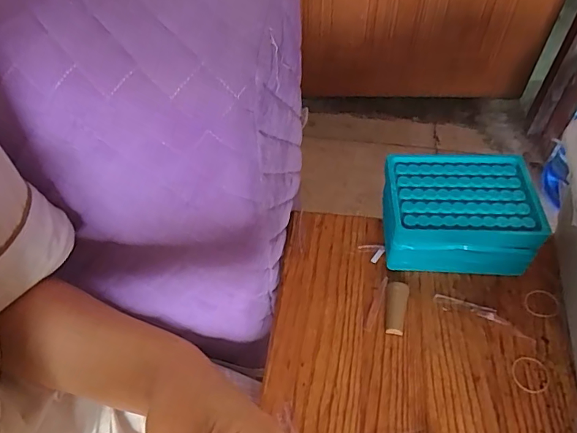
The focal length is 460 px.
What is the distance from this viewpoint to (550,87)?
44.52 inches

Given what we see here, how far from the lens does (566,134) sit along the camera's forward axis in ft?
1.324

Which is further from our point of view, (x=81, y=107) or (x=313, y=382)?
(x=313, y=382)

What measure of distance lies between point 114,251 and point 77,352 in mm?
123

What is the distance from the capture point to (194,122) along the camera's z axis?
0.981 ft

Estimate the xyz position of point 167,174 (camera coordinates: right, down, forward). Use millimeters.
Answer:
(-88, -30, 331)

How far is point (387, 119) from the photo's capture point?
1.340m

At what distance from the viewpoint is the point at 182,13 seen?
31.7 cm

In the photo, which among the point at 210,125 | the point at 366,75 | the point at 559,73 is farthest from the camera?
the point at 366,75

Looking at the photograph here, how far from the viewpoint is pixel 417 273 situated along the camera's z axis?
44.9 cm

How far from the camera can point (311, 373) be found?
0.398 metres

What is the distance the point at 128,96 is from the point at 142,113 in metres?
0.013

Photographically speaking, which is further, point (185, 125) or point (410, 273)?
point (410, 273)

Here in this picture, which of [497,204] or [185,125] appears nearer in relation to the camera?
[185,125]

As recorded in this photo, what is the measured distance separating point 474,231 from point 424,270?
0.246 feet

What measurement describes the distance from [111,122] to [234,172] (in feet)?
0.296

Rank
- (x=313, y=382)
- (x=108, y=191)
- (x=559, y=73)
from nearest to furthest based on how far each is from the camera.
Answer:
1. (x=108, y=191)
2. (x=313, y=382)
3. (x=559, y=73)

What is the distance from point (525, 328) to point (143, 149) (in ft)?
1.188

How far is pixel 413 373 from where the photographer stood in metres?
0.394

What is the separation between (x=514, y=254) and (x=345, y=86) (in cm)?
108.2

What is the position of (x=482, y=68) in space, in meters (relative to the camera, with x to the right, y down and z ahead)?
(0.546, -0.415, 1.286)

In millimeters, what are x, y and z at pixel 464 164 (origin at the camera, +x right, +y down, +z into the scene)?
(169, -50, 440)

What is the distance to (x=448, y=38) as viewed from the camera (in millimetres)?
1239
